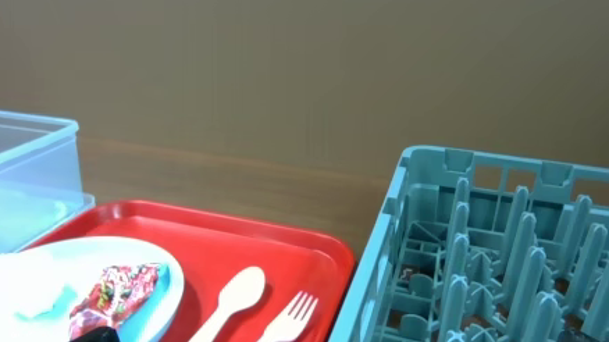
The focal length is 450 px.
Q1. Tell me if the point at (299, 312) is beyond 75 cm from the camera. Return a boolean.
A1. False

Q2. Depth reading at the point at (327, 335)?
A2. 34 cm

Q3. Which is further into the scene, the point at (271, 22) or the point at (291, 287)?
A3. The point at (271, 22)

